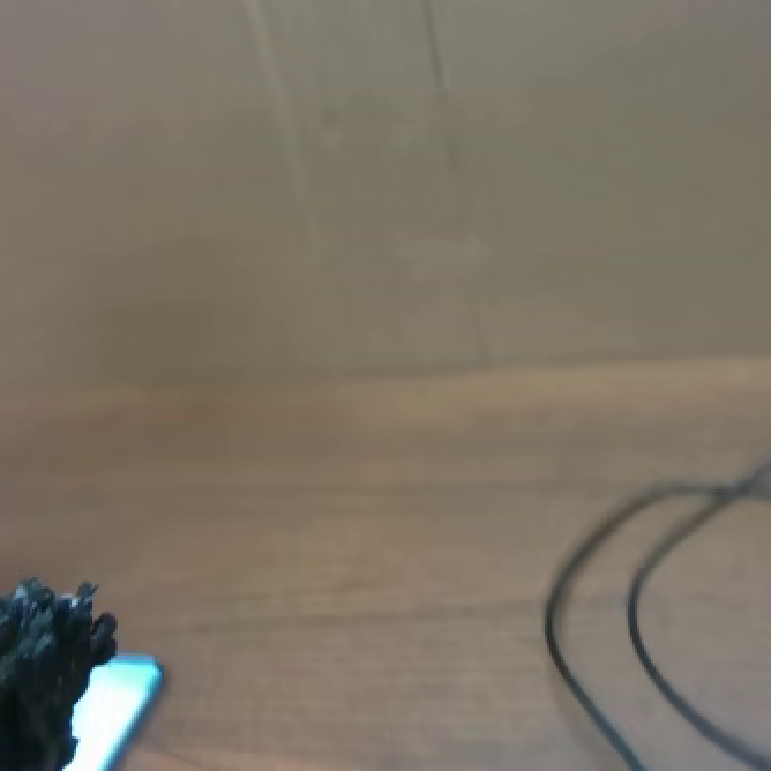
Distance the end effector must still advance to draw even with the slim rectangular blue-teal-screened phone seen at x=114, y=702 in cm? Just the number.
22.5

The slim rectangular blue-teal-screened phone seen at x=114, y=702 sits on which side of the fingers, left or right?
left

